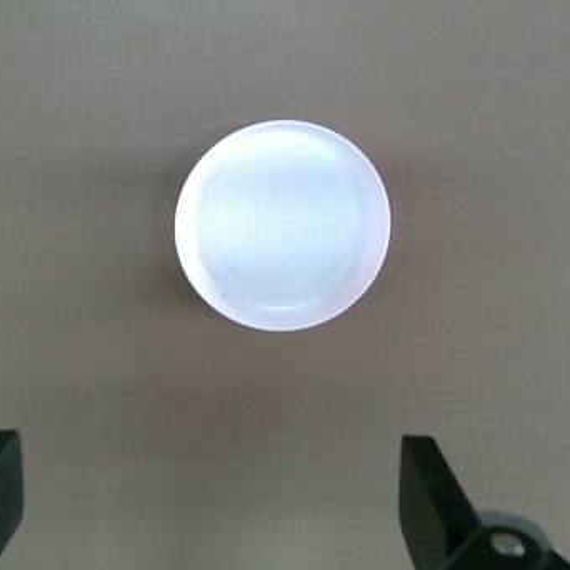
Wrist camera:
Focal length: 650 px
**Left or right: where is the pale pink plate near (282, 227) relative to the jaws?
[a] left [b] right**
b

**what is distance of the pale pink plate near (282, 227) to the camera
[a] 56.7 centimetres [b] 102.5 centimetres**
a

